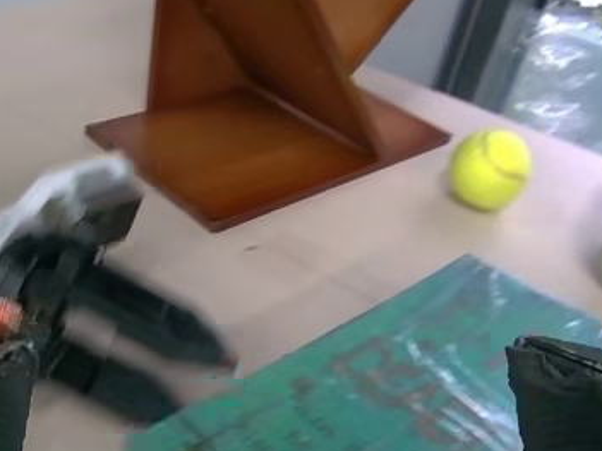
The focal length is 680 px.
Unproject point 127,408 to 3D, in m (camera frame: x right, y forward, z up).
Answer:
(-0.077, 0.287, -0.082)

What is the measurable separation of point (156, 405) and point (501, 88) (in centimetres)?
75.7

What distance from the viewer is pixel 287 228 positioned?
0.45 meters

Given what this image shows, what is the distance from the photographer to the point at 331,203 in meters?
0.49

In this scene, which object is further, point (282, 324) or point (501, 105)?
point (501, 105)

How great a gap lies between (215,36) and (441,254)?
255 millimetres

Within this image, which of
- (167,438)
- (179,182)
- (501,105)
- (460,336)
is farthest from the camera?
(501,105)

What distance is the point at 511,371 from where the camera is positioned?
10.4 centimetres

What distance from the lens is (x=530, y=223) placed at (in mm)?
526

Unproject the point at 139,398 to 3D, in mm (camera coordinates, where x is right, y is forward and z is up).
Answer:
(-72, 291, -78)

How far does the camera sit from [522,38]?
36.49 inches

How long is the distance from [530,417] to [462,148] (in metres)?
0.44

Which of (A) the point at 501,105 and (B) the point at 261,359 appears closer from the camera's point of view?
(B) the point at 261,359

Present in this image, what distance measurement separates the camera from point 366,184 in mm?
527

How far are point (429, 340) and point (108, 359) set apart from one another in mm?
154

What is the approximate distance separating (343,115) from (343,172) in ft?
0.14

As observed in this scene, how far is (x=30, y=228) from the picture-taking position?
0.26m

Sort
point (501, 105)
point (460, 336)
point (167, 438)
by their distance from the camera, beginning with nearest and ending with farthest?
point (167, 438), point (460, 336), point (501, 105)

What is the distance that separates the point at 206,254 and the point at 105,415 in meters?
0.14

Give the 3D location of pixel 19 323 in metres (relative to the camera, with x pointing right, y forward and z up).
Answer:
(-0.111, 0.251, -0.038)

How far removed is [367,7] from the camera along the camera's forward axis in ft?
1.60

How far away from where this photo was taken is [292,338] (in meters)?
0.37
